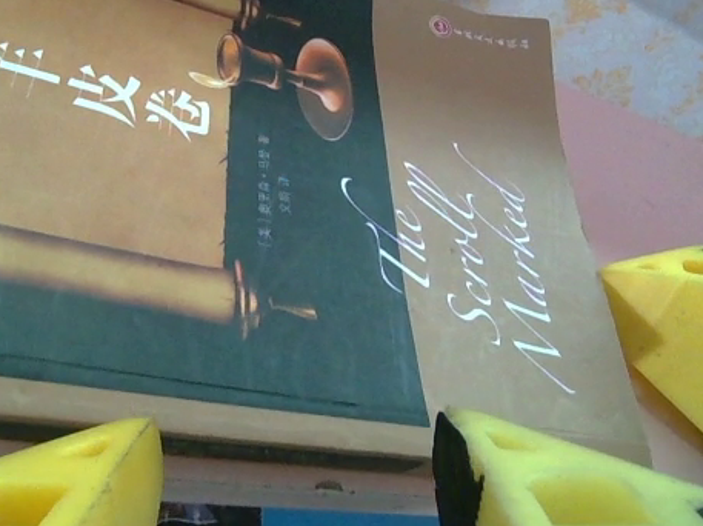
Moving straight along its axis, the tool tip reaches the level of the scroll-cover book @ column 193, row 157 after 5.6 centimetres.
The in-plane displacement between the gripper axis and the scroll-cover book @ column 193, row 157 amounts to 2.4 centimetres left and 2.6 centimetres up.
